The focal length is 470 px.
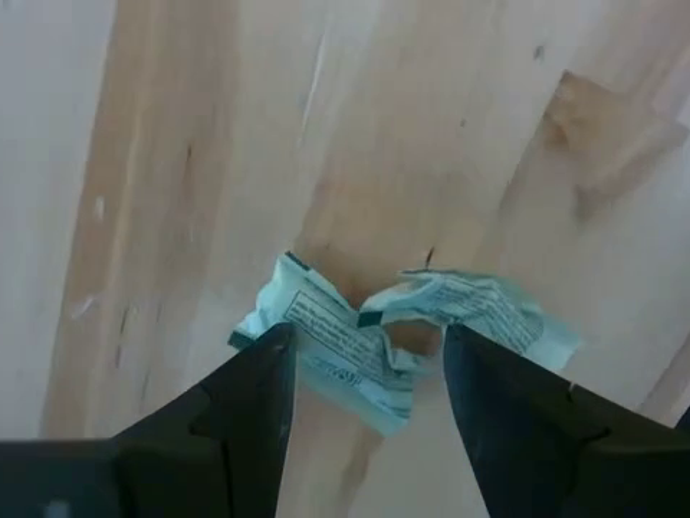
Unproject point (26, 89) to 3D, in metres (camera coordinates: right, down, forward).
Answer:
(-0.062, -0.033, 0.087)

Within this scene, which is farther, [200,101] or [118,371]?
[118,371]

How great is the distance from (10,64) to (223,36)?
0.132 feet

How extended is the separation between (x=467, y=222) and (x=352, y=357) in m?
0.044

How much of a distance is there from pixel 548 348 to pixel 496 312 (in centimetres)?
2.4

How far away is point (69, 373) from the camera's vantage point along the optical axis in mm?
113

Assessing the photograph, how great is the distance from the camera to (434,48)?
0.325ft

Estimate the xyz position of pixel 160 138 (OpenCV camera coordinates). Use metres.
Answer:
(-0.038, -0.025, 0.096)

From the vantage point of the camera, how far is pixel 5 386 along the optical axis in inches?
4.37

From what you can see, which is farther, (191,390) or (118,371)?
(118,371)

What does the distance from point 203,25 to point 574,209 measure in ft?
0.322

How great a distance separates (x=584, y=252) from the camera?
128 millimetres

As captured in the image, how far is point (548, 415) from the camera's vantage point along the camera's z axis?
6.6cm

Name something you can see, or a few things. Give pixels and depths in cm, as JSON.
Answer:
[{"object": "crumpled green-and-white Stevia sachet", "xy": [328, 330], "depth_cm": 10.7}]

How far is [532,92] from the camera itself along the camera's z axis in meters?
0.107

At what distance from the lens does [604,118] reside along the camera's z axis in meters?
0.113

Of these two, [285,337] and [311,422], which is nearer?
[285,337]

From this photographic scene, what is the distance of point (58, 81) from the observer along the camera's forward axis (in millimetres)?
88
